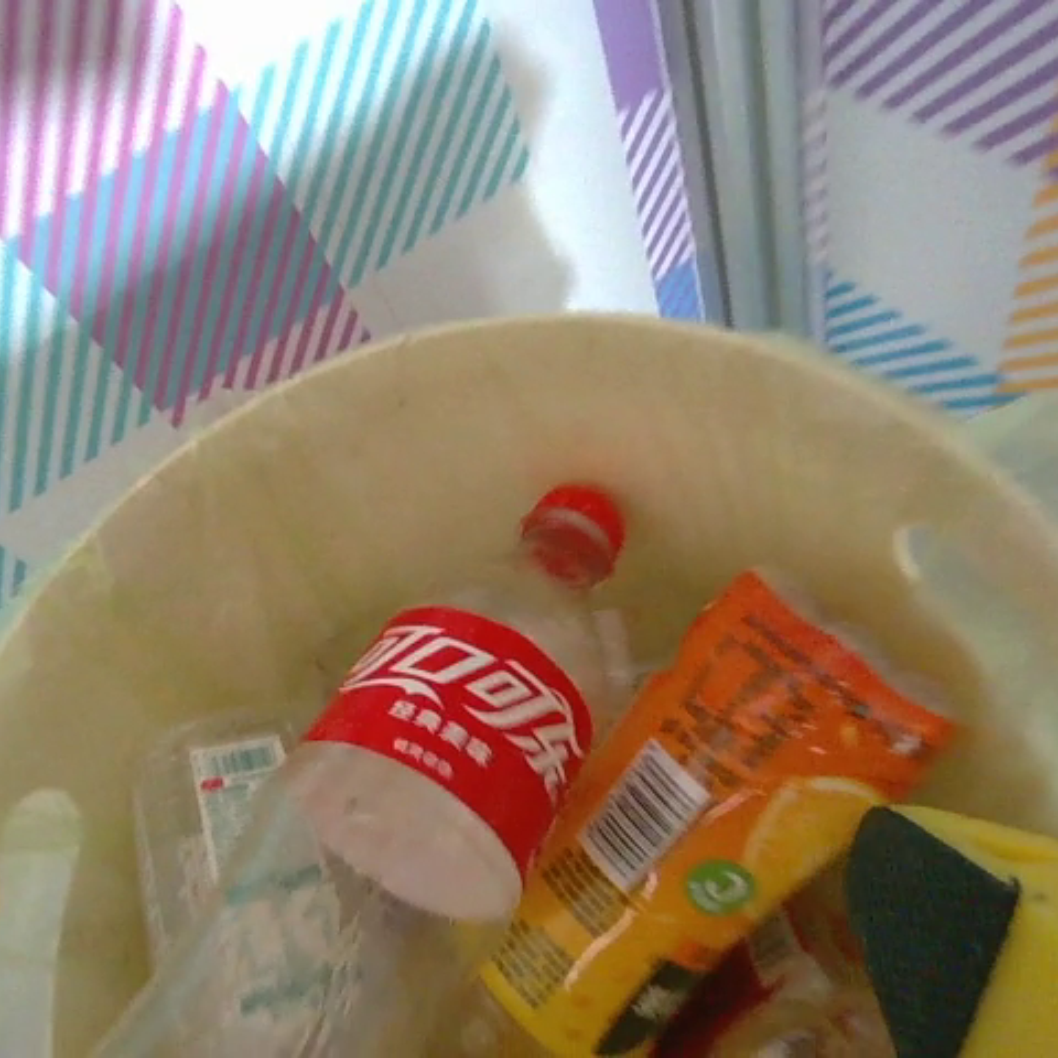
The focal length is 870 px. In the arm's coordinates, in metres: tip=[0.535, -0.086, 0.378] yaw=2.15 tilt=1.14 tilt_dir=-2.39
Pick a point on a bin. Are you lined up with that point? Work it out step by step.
Bin: at (371, 419)
Spot straight below the gripper: (643, 1036)
Gap right in the image ≈ -0.044 m
Gap up in the image ≈ 0.156 m
Image right, in the arm's axes = (cos(yaw), sin(yaw)) = (cos(2.15), sin(2.15)) = (-0.547, 0.837)
Image up, in the arm's axes = (-sin(yaw), cos(yaw)) = (-0.837, -0.547)
Move = gap right × image right + gap up × image up = -0.044 × (-0.547, 0.837) + 0.156 × (-0.837, -0.547) = (-0.107, -0.122) m
Goal = tip + move = (0.535, -0.086) + (-0.107, -0.122) = (0.428, -0.208) m
Distance to move = √((-0.107)² + (-0.122)²) = 0.162 m
Lined up (within 0.02 m)? 0.162 ≥ 0.02, so no
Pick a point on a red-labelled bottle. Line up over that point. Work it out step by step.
Red-labelled bottle: at (461, 737)
Spot straight below the gripper: (643, 1036)
Gap right in the image ≈ -0.021 m
Gap up in the image ≈ 0.052 m
Image right, in the arm's axes = (cos(yaw), sin(yaw)) = (cos(2.15), sin(2.15)) = (-0.547, 0.837)
Image up, in the arm's axes = (-sin(yaw), cos(yaw)) = (-0.837, -0.547)
Move = gap right × image right + gap up × image up = -0.021 × (-0.547, 0.837) + 0.052 × (-0.837, -0.547) = (-0.032, -0.046) m
Goal = tip + move = (0.535, -0.086) + (-0.032, -0.046) = (0.503, -0.132) m
Distance to move = √((-0.032)² + (-0.046)²) = 0.056 m
Lined up already (within 0.02 m)? 0.056 ≥ 0.02, so no
